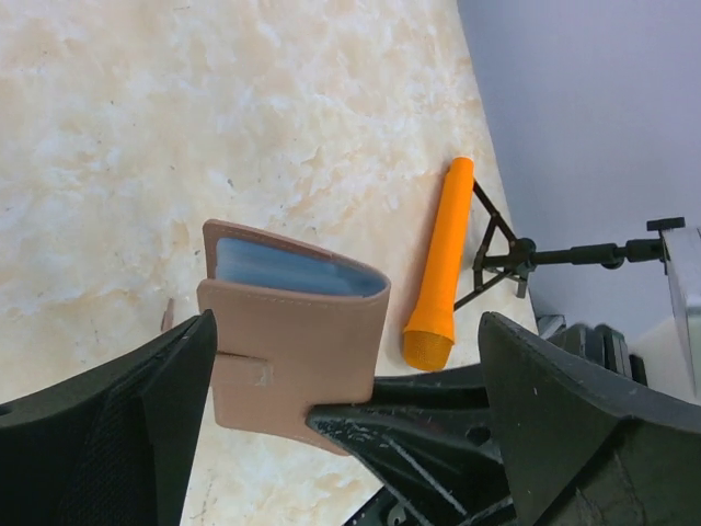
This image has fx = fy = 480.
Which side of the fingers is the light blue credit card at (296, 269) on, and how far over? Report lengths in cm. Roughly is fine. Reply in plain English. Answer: Probably 2 centimeters left.
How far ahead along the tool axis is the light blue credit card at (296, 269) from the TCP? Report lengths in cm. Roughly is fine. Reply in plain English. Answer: Roughly 4 centimeters.
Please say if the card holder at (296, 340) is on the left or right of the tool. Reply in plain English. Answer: Left for the card holder at (296, 340).
